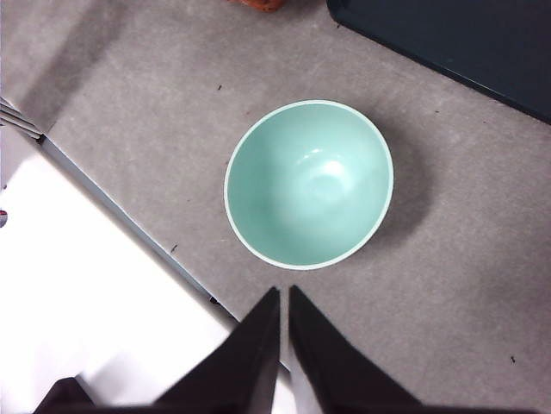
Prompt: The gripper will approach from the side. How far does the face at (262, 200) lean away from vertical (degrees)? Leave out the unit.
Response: 37

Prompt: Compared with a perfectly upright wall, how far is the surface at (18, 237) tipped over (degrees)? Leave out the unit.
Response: 90

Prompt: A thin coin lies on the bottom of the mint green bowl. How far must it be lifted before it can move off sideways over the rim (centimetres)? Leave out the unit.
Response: 4.7

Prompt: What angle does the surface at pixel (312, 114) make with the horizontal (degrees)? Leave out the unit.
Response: 74

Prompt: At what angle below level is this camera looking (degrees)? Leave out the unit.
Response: 66

